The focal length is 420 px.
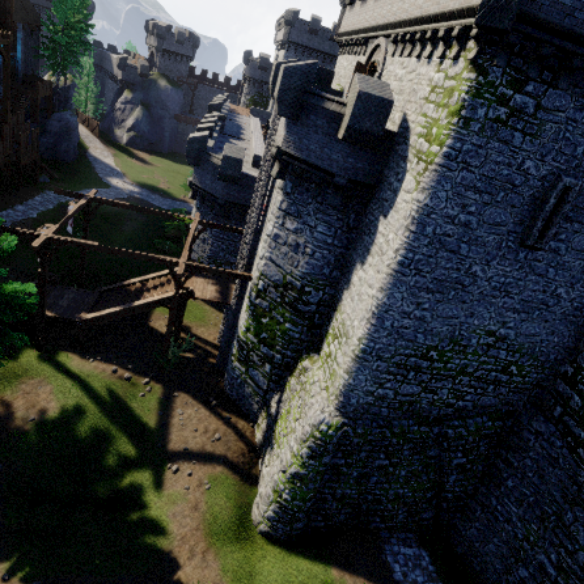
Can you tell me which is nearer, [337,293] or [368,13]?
[337,293]

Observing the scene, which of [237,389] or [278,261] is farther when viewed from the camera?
[237,389]

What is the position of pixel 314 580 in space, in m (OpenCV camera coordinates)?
(0.88, 10.58, 16.44)

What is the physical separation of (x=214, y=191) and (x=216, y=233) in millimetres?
3102

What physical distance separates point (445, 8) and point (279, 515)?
18.8 m

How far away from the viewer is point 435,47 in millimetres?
13166

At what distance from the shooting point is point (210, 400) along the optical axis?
22657 millimetres

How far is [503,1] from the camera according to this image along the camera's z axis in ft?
31.1

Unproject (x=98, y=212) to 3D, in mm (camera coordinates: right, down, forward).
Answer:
(-17743, -7434, 38522)

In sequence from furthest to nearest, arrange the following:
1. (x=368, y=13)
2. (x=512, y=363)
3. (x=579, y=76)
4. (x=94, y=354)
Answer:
(x=94, y=354) → (x=368, y=13) → (x=512, y=363) → (x=579, y=76)

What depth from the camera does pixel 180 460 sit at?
19.4 meters

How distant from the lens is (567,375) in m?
16.1

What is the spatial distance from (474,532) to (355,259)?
12.2 metres

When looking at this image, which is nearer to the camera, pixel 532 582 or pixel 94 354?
pixel 532 582

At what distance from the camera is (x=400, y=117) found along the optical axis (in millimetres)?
15058

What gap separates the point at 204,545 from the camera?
16845mm

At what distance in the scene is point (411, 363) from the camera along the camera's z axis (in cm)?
1567

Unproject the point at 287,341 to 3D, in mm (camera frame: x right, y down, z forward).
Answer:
(-190, 2245, 20147)

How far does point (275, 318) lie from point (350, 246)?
5.14 m

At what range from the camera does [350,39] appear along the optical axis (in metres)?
23.9

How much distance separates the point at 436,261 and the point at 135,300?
1667 cm

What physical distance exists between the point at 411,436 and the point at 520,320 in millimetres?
6183

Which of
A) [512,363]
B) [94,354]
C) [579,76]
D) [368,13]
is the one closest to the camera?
[579,76]
